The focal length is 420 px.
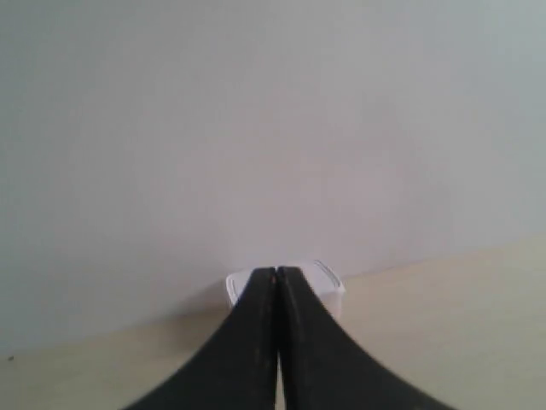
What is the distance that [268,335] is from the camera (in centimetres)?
8.3

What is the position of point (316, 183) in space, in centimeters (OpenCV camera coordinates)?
(7.8, -0.5, 71.9)

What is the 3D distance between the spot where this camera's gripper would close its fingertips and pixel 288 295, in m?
0.024

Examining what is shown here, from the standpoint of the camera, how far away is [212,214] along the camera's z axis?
68.6 cm

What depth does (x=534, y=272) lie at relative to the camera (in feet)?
2.570

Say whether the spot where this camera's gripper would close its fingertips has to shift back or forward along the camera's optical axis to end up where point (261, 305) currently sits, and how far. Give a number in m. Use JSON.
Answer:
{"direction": "back", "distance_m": 0.027}

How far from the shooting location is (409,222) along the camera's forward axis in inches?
31.79

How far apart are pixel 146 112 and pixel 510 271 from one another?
2.319 feet

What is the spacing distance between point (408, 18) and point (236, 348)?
26.94 inches

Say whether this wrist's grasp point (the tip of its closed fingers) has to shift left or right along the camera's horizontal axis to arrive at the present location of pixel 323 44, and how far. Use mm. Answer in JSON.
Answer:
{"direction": "right", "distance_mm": 77}

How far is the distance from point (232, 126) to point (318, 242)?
0.272 m

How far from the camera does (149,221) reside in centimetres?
66.0

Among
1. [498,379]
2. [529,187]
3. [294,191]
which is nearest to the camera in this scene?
[498,379]

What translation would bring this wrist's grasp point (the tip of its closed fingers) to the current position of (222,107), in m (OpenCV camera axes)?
(-0.075, -0.149, 0.507)

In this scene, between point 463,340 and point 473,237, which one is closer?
point 463,340

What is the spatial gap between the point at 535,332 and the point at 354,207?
0.325 meters

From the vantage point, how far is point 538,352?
57.8cm

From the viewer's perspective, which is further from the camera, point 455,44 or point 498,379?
point 455,44

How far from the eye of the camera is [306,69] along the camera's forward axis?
641 mm

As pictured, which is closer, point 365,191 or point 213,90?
point 213,90

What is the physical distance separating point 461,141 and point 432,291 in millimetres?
275

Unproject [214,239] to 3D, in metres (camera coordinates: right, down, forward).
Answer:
(-0.095, 0.090, 0.704)

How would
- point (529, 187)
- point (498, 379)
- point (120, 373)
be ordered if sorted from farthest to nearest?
point (529, 187) > point (120, 373) > point (498, 379)

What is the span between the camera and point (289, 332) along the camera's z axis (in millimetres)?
86

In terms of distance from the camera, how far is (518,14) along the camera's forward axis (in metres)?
0.708

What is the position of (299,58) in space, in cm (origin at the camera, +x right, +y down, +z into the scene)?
(4.1, -19.1, 63.2)

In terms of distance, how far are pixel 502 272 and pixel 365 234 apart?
266 mm
